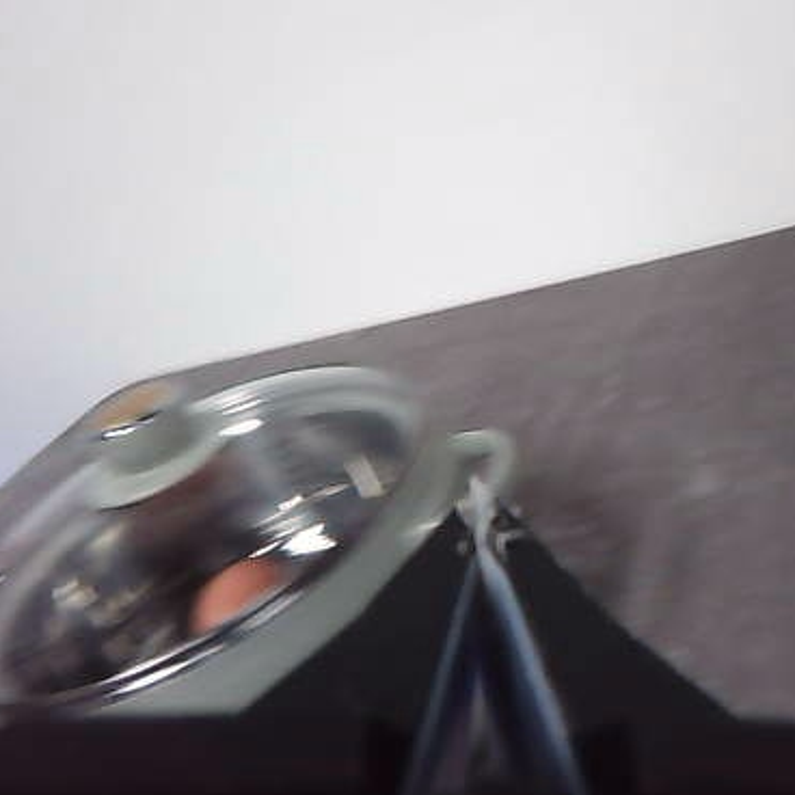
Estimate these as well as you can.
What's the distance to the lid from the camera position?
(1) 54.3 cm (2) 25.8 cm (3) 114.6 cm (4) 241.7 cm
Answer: 1
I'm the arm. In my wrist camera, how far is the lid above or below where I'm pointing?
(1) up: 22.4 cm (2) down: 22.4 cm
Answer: 2
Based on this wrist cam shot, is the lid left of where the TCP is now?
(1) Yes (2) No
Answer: 1
